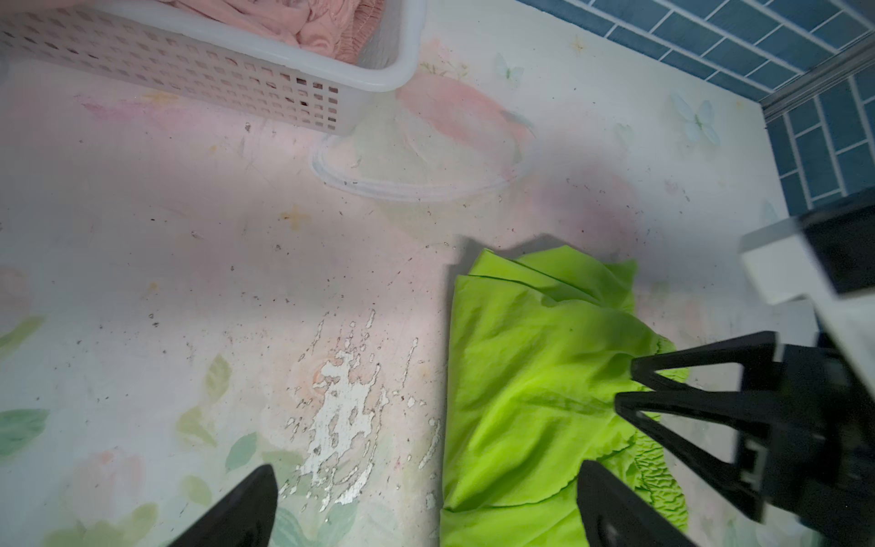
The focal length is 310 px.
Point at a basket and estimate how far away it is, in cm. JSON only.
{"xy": [141, 42], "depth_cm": 19.1}
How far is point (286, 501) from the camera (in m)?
0.229
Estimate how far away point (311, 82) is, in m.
0.209
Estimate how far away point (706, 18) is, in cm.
47.3
